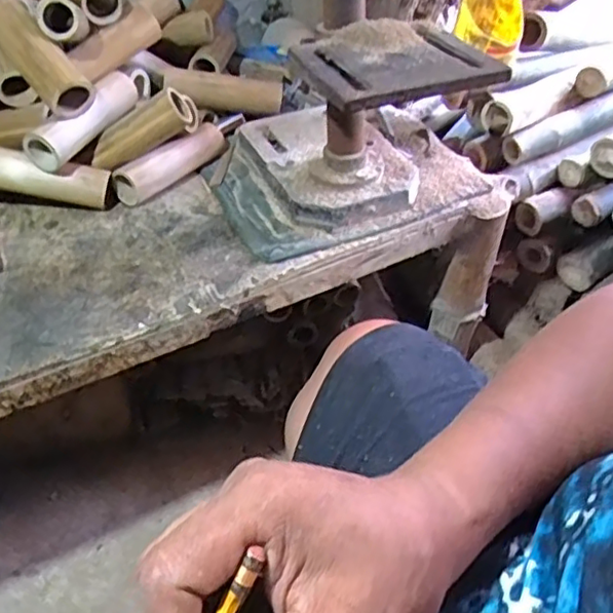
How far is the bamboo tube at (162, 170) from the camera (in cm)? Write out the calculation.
Opposite edges: (115, 193), (224, 136)
True size ≈ 17.3 cm
Size in the image = √((224 − 115)² + (193 − 136)²) = 123 px
Focal length ≈ 630 px
Distance from the camera = focal length × true size / size in the image = 630 × 17.3 / 123 = 88.6 cm
